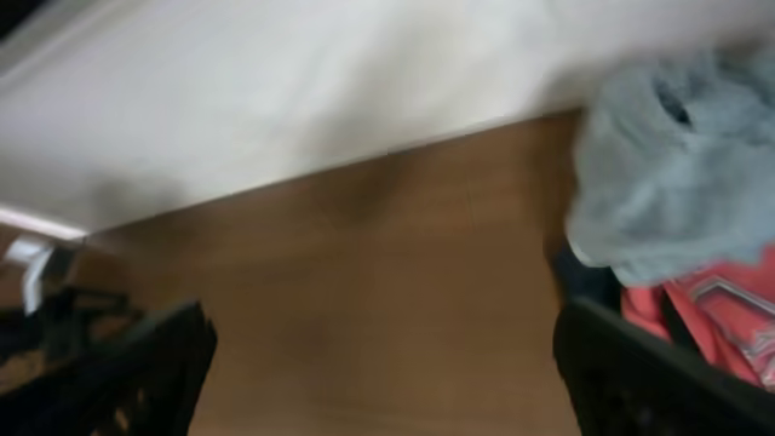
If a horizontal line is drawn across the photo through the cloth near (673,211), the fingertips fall below it.
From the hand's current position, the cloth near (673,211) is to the right.
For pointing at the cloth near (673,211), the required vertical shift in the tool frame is down.
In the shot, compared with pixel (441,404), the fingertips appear higher.
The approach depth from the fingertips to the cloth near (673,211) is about 173 millimetres.
